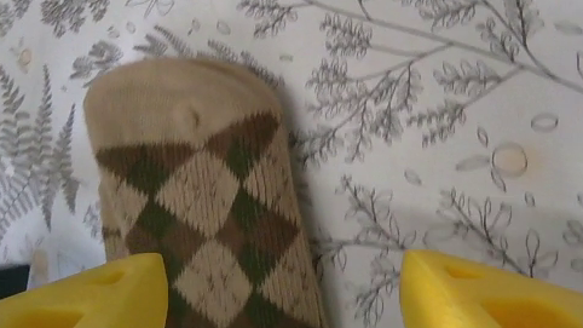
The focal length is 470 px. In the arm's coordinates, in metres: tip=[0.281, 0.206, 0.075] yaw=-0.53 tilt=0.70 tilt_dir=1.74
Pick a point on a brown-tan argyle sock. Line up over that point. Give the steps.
Brown-tan argyle sock: pixel (186, 133)
Spot straight below the gripper: (378, 219)
Error right in the image: about -0.061 m
Error up in the image: about 0.028 m
Image right, in the arm's axes = (cos(yaw), sin(yaw)) = (cos(-0.53), sin(-0.53)) = (0.863, -0.506)
Image up, in the arm's axes = (-sin(yaw), cos(yaw)) = (0.506, 0.863)
Move = error right * image right + error up * image up = -0.061 * (0.863, -0.506) + 0.028 * (0.506, 0.863) = (-0.038, 0.055) m
Goal = tip + move = (0.281, 0.206) + (-0.038, 0.055) = (0.243, 0.261) m
Length of the move = sqrt((-0.038)^2 + 0.055^2) = 0.067 m
Lined up to begin with (within 0.02 m)? 0.067 >= 0.02, so no
